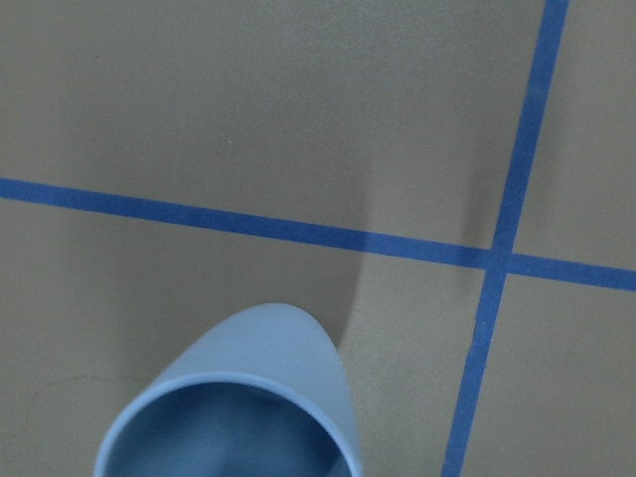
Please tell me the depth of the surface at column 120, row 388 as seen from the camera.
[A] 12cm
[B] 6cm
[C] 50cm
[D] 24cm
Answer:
[D]
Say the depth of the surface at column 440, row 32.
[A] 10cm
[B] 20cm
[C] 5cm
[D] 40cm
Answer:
[B]
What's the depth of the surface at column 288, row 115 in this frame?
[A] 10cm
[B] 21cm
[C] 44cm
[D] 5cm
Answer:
[B]
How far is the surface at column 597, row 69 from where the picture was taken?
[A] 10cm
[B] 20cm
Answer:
[B]
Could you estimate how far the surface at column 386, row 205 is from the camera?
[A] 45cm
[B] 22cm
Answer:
[B]
